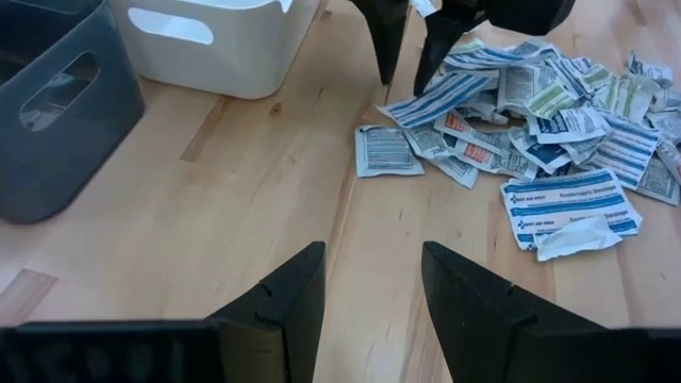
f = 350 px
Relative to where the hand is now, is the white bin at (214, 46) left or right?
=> Left!
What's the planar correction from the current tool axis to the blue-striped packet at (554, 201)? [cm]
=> Go 13.3 centimetres right and 2.7 centimetres down.
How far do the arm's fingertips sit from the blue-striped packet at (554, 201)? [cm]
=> The blue-striped packet at (554, 201) is 18.1 centimetres away.
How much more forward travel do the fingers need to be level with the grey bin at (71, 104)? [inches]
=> 3.7 inches or so.
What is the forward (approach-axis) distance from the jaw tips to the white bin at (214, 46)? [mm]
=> Roughly 150 millimetres ahead of the tips.
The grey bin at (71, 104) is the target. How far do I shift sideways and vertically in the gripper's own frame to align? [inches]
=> The gripper should go 6.2 inches left and 1.5 inches up.
